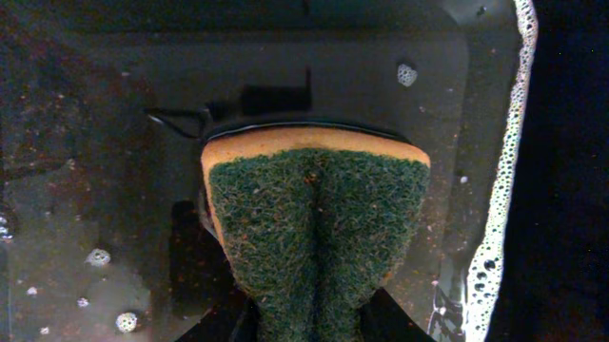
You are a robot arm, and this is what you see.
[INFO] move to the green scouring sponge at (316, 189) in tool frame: Right: 0.3 centimetres, up: 3.4 centimetres and back: 0.3 centimetres.
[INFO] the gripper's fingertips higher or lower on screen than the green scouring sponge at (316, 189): Lower.
